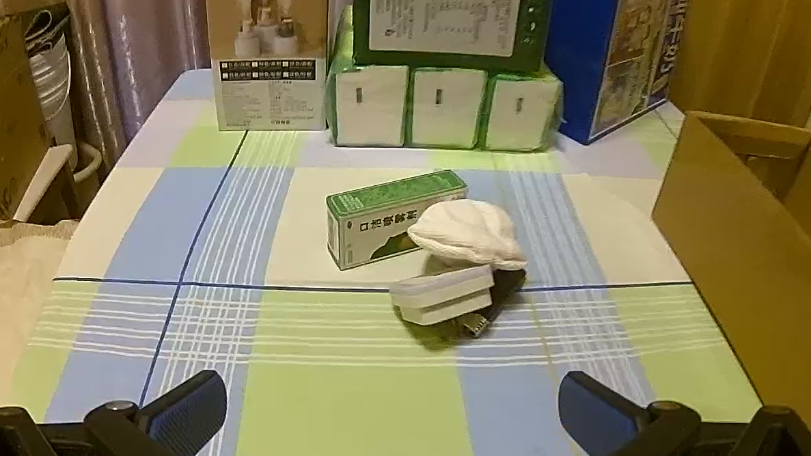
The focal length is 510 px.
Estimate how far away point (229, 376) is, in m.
0.334
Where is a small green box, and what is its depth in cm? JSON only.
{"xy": [371, 220], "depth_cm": 39.5}
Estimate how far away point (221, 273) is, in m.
0.407
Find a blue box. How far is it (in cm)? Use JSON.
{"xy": [617, 13], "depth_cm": 48.7}
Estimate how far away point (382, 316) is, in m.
0.384
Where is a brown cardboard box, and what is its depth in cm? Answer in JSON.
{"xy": [788, 245], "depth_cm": 29.3}
